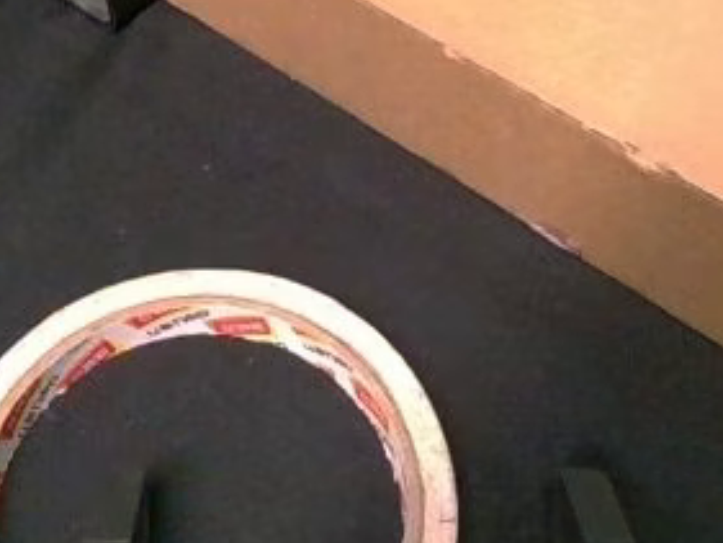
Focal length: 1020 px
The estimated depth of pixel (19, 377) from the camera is nineteen centimetres.
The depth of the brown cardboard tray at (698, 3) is twenty-six centimetres.
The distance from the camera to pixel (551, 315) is twenty-one centimetres.
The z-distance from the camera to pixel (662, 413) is twenty centimetres.
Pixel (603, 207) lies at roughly twenty centimetres from the camera.
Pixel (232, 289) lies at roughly twenty centimetres from the camera.
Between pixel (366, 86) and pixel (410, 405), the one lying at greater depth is pixel (366, 86).
